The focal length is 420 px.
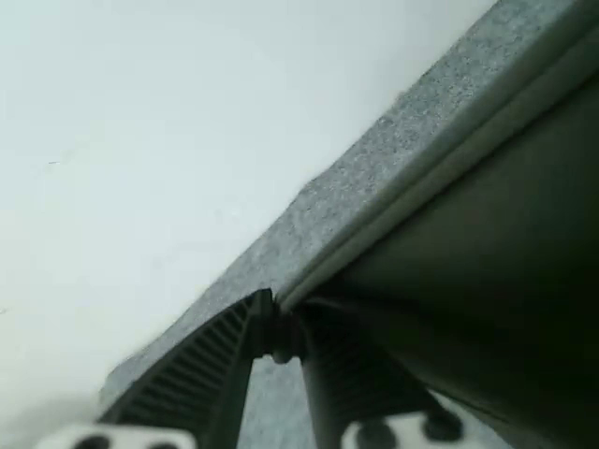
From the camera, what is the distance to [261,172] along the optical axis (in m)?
0.40

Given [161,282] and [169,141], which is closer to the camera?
[169,141]

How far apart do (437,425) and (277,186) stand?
13.81 inches

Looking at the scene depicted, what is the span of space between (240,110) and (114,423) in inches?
11.91

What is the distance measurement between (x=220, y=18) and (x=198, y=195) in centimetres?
15.7

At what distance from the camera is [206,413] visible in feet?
0.28

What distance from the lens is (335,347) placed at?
0.10 metres

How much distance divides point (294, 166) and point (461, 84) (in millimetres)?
159

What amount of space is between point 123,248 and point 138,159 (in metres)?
0.10

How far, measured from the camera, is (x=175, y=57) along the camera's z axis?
30.6 centimetres

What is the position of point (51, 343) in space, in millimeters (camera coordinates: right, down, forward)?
(-273, 131, 470)

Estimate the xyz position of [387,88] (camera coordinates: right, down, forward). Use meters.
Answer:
(0.079, -0.121, 0.374)

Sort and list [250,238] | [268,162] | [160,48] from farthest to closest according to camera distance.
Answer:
1. [250,238]
2. [268,162]
3. [160,48]

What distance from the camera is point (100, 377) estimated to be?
540 millimetres

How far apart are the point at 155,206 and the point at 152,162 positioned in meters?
0.05

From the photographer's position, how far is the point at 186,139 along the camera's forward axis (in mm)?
352

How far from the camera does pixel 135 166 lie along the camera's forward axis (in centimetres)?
35.3

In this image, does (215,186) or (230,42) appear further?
(215,186)

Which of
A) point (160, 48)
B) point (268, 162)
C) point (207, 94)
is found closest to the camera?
point (160, 48)

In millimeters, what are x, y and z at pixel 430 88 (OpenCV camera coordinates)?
(111, -114, 354)

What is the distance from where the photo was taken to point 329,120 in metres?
0.38

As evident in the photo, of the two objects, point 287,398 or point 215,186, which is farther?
point 215,186

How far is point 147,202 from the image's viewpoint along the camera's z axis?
38.1 centimetres
